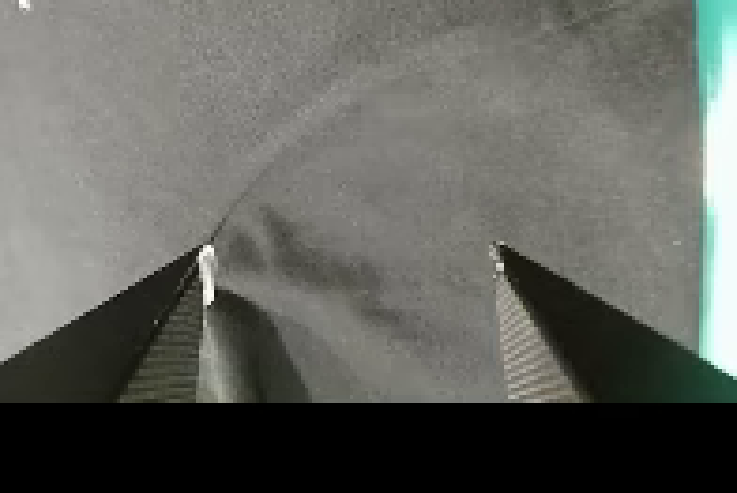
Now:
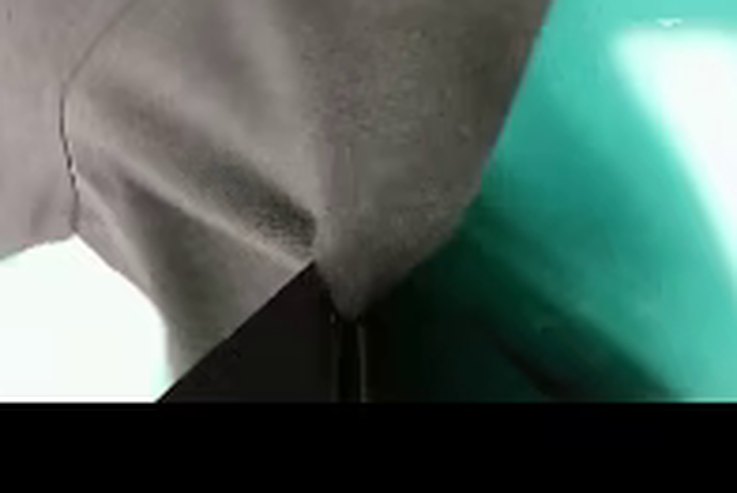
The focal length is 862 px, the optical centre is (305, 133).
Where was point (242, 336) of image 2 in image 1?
on the gripper
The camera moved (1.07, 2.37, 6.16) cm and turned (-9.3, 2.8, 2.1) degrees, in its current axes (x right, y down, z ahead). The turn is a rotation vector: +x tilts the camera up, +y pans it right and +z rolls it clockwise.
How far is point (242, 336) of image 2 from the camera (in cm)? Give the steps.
In image 1: it moves with the camera, so can't triangulate
Estimated depth ≈ 12.5 cm
